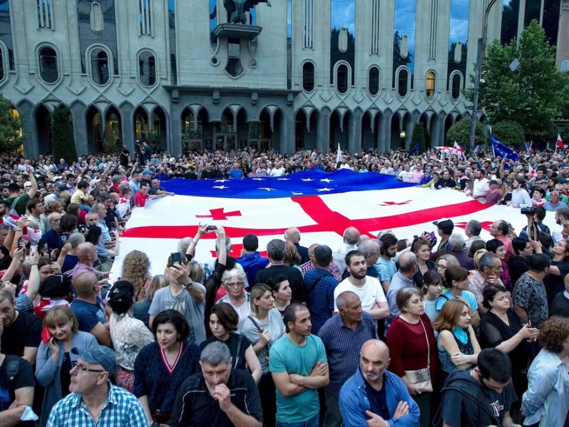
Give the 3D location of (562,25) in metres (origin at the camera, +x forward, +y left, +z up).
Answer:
(40.56, -24.55, 16.56)

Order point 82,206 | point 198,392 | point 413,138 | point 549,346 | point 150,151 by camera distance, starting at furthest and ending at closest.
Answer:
1. point 413,138
2. point 150,151
3. point 82,206
4. point 549,346
5. point 198,392

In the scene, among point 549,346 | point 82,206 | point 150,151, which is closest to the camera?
point 549,346

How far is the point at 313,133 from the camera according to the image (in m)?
35.0

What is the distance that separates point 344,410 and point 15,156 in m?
27.2

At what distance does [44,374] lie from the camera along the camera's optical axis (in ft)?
11.0

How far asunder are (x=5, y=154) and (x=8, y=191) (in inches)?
650

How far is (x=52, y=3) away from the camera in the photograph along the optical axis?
26440mm

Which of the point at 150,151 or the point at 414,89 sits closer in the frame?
the point at 150,151

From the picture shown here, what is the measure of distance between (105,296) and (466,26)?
38.9m

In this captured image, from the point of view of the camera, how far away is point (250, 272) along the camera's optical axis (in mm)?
5271

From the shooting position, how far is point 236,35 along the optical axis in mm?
29840

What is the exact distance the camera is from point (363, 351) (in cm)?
303

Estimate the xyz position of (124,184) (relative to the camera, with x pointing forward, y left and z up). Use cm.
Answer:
(1018, 350, 63)

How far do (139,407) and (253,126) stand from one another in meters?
31.4

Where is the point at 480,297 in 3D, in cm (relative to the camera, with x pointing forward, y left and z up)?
(470, -200, -85)

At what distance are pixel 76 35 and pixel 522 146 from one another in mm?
29692

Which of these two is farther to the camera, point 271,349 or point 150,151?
point 150,151

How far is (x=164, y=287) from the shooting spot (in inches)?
161

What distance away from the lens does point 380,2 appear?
110ft

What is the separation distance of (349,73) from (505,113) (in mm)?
11009

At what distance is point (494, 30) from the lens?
37.9 metres
